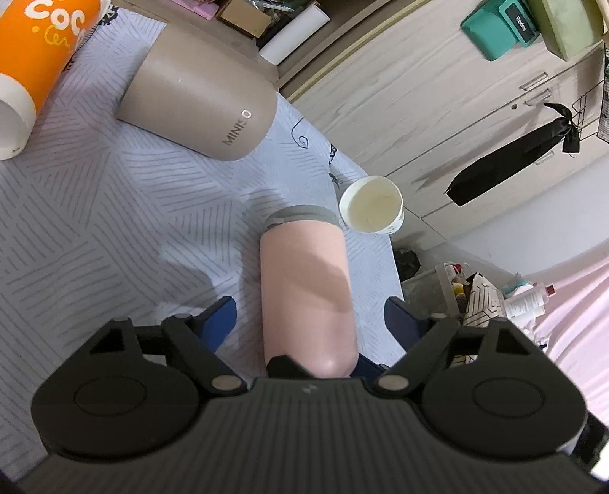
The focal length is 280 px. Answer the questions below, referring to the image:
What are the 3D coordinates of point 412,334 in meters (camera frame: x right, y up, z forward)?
(0.046, -0.045, 0.114)

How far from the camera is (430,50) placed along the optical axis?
46.2cm

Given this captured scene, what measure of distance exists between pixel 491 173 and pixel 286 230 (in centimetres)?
73.7

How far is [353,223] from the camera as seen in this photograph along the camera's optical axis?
0.336 metres

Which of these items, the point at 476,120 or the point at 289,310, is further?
the point at 476,120

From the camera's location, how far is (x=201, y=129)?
168 mm

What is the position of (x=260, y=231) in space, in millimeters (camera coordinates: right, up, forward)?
(-37, 1, 221)

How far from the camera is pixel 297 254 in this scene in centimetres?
17.2

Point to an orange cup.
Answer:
(34, 57)

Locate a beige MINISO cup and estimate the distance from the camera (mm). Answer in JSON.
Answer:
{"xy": [198, 99], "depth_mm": 151}

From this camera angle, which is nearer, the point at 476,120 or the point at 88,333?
the point at 88,333

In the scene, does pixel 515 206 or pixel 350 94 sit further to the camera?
pixel 515 206

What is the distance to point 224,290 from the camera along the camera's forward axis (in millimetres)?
177

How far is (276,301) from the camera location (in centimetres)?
16.6

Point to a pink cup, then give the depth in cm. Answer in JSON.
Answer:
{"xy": [306, 300], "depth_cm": 16.3}

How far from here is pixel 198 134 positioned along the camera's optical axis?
0.172 meters

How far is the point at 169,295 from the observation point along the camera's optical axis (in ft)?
0.479

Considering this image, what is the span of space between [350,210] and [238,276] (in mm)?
195

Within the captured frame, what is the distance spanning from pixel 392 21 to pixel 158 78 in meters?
0.496

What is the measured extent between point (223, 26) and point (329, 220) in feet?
1.992
